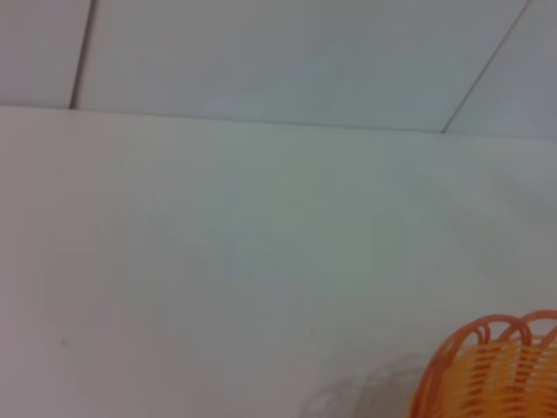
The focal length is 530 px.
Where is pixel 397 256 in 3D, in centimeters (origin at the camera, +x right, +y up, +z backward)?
(8.1, -2.9, -34.5)

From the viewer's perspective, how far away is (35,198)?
0.848 ft

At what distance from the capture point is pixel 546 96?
632mm

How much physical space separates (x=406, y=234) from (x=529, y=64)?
0.309m

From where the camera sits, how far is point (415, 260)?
1.146 feet

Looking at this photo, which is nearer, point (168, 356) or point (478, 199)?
point (168, 356)

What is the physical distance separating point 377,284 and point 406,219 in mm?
92

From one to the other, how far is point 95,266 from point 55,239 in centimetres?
2.3

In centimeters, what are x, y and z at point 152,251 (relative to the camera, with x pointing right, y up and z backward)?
(-5.9, -2.0, -26.1)

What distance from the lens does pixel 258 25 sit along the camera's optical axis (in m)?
0.350

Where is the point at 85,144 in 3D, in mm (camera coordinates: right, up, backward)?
(-108, 39, -307)

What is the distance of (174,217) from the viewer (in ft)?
0.945

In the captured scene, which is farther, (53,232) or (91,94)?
(91,94)

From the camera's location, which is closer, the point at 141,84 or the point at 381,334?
the point at 381,334

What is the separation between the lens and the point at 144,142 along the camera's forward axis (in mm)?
333

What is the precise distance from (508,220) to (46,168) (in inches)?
14.52

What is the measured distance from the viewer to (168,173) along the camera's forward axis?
31.7 cm

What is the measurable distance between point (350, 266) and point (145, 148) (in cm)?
14.4

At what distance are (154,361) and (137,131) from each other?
17.3 cm

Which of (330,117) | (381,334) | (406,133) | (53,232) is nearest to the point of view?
(53,232)

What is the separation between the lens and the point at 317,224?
338 millimetres

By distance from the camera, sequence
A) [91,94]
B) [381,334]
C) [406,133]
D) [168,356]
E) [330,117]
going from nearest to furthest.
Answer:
[168,356] → [381,334] → [91,94] → [330,117] → [406,133]

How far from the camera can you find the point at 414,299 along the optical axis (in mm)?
316
